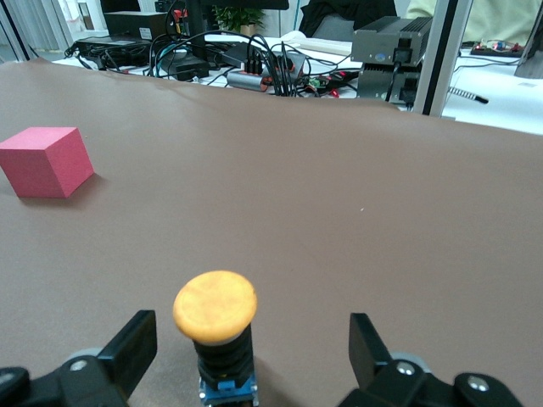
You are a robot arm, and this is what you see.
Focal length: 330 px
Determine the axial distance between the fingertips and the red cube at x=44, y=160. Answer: 17.7 cm
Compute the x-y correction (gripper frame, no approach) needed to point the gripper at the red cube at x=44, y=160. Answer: left 22.4 cm, then up 9.5 cm
